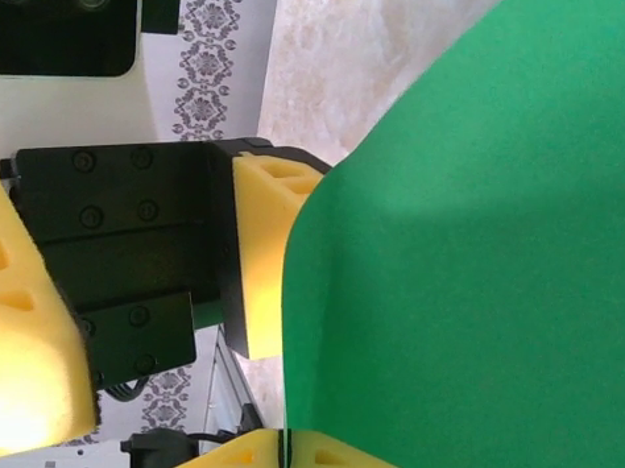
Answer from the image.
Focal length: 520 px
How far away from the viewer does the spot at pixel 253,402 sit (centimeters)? That's 59.9 cm.
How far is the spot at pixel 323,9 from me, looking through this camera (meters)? The spot at pixel 323,9 sits about 0.500 m away.
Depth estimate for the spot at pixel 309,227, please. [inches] Close to 4.6 in.
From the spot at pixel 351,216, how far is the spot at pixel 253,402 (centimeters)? It's about 52.2 cm.
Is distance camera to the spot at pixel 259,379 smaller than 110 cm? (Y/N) Y
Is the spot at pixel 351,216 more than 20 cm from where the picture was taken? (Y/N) N
